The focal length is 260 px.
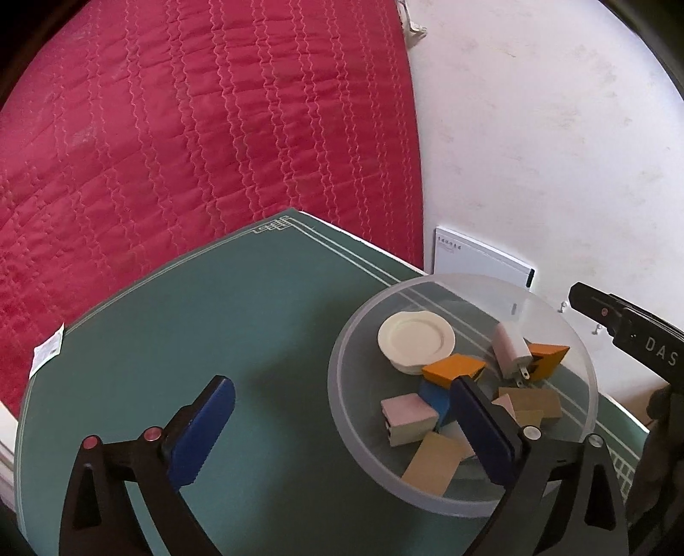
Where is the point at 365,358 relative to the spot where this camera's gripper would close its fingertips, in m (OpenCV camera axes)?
(0.018, 0.012, 0.085)

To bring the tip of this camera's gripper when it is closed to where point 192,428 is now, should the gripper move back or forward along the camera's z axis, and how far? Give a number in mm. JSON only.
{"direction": "back", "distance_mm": 60}

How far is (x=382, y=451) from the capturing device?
16.5cm

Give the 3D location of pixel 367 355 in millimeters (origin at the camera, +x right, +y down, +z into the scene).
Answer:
(20, 46, 218)

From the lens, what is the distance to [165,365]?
25.2 centimetres

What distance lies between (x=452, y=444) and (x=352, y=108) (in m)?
0.75

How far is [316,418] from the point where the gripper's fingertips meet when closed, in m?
0.09

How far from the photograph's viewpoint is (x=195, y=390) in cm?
22.3

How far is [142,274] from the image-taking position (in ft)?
1.53

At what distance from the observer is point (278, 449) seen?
6.88 inches

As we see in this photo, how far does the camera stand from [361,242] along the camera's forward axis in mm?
410

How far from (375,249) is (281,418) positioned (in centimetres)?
27.5

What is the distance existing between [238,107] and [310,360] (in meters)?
0.56

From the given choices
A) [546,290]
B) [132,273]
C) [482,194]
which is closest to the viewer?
[132,273]

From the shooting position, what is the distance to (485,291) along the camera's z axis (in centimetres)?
25.5

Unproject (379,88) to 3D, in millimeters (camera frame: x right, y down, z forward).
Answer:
(102, -616, 578)

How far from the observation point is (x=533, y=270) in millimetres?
633

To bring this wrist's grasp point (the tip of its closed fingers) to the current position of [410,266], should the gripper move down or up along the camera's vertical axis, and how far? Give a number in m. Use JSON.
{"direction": "up", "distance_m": 0.081}

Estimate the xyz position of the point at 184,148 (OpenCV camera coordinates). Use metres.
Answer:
(-0.338, -0.322, 0.412)

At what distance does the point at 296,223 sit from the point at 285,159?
199 millimetres

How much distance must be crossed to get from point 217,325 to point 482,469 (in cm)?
31.2

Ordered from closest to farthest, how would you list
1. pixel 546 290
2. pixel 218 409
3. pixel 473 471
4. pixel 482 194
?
pixel 218 409 → pixel 473 471 → pixel 546 290 → pixel 482 194

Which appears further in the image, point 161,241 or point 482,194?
point 482,194

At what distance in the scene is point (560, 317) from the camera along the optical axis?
0.19 meters

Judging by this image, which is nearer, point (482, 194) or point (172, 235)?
point (172, 235)

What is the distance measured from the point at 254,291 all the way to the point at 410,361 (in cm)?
23.2
